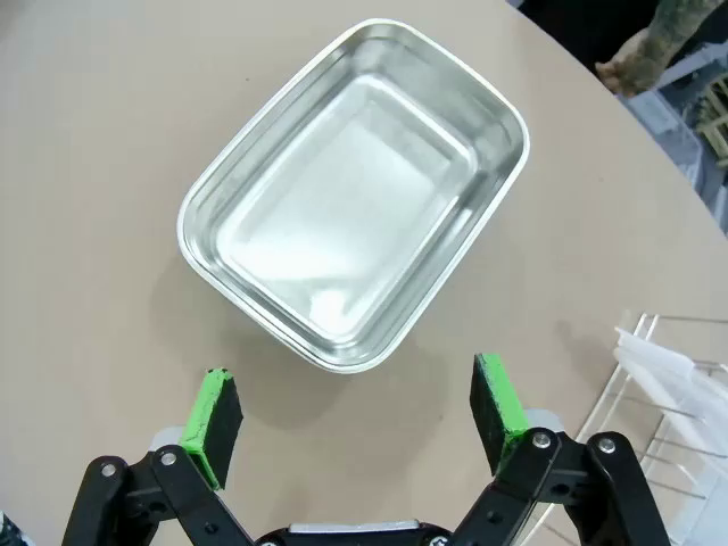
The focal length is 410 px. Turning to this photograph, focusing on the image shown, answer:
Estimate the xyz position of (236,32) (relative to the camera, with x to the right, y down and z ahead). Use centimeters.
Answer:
(-9.9, -18.5, 25.9)

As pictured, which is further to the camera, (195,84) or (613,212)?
(613,212)

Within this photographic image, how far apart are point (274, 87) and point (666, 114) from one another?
178.5 centimetres

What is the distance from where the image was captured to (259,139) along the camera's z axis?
9.18 inches

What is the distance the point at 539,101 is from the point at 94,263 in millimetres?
348

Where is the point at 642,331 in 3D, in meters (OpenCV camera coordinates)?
(0.227, 0.043, 0.289)

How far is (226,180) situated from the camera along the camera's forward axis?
0.23 meters

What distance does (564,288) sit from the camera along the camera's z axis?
0.28 metres

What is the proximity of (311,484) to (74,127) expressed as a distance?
0.971 feet

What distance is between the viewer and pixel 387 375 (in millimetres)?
249

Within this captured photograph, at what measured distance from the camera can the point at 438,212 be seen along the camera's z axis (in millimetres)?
265

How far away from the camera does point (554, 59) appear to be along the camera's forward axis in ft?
1.00

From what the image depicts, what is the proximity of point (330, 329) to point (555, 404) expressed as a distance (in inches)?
6.68

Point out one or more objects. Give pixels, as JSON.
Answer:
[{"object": "wire rack", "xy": [615, 394]}]

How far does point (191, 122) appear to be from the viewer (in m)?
0.25

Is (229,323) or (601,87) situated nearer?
(229,323)

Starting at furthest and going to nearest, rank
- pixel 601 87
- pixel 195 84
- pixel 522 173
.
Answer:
pixel 601 87 → pixel 522 173 → pixel 195 84

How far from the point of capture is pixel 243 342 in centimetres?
23.8
